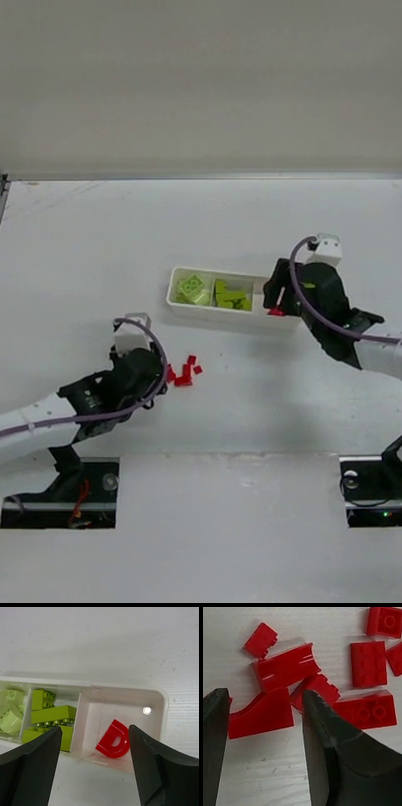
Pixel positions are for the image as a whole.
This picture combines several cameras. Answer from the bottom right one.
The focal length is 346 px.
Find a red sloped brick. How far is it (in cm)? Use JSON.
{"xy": [260, 714], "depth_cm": 16.5}
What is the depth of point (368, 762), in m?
0.073
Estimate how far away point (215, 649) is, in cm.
17.3
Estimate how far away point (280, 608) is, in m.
0.180
